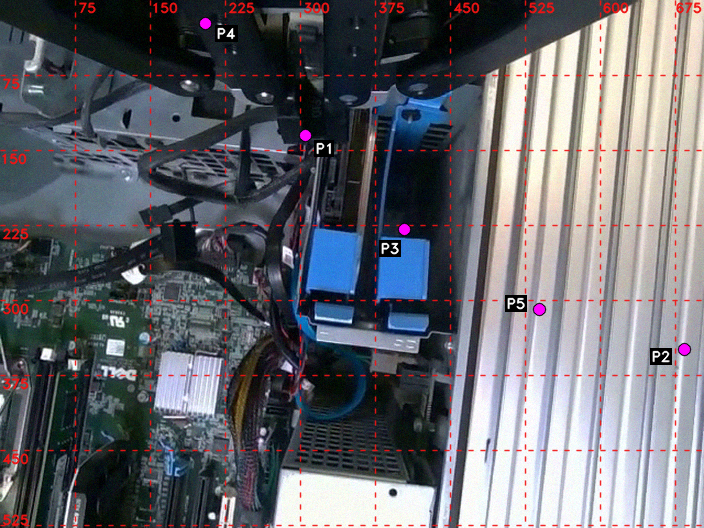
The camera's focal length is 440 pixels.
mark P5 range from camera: 33.9 cm
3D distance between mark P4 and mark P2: 40.6 cm
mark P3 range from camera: 32.3 cm
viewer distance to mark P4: 7.7 cm
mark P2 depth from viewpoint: 33.9 cm
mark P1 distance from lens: 15.2 cm
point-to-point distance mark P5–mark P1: 26.2 cm
